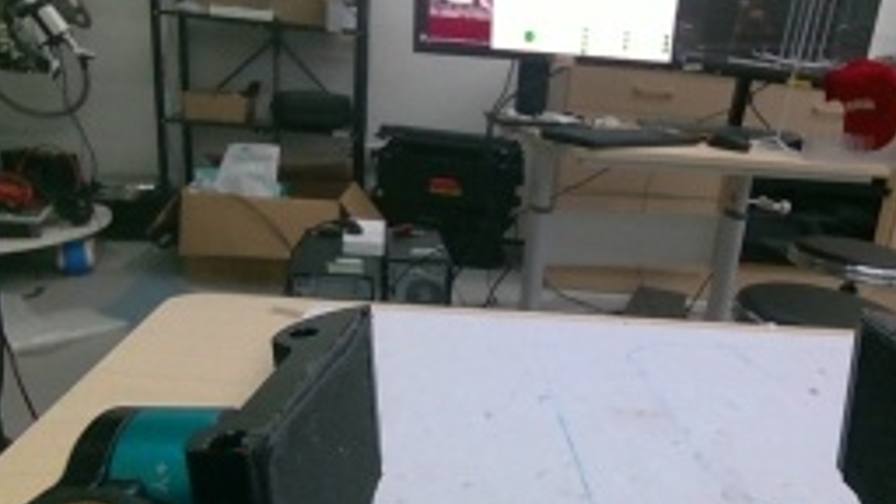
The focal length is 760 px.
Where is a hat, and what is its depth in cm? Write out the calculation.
Position in the image: (866, 85)
Opposite edges: (853, 63), (892, 133)
Size in pixels = √((892 - 853)² + (133 - 63)²) = 80 px
Real size ≈ 18.3 cm
Distance from the camera = focal length · real size / size in pixels = 760 · 18.3 / 80 = 173.8 cm
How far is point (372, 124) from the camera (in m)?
3.105
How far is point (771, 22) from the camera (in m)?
1.904
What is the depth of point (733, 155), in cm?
160.7
